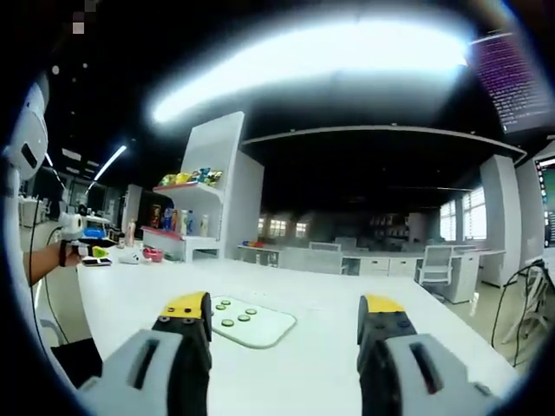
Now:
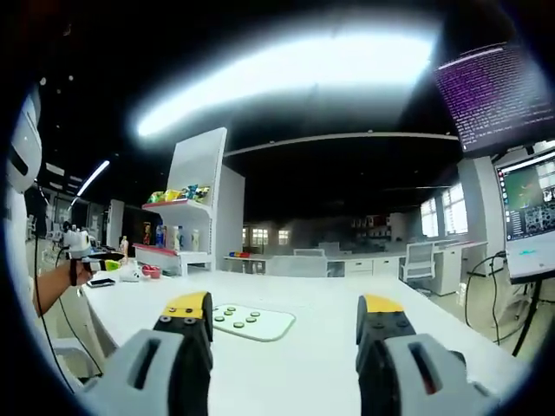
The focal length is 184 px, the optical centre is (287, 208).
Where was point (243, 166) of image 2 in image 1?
[262, 155]
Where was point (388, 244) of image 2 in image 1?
[405, 245]
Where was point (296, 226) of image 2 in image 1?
[314, 219]
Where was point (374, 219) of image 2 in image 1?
[392, 218]
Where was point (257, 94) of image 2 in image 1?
[277, 80]
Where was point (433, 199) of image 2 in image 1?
[453, 202]
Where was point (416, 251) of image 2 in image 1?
[434, 254]
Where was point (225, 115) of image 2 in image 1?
[243, 100]
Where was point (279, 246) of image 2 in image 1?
[296, 238]
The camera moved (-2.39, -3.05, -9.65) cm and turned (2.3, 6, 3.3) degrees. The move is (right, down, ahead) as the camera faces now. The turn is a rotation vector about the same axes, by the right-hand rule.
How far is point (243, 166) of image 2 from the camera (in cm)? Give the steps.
In image 1: (262, 155)
Lens distortion: small
Without the rotation = (262, 155) rotated by (-2.3, -6, -3.3) degrees = (240, 164)
Disparity in x = 240 - 243 = -3 px, too small to triangulate
Depth ≈ 421.0 cm
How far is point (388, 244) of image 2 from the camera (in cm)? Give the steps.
In image 1: (405, 245)
Lens distortion: too large to triangulate
Depth ≈ 388.1 cm
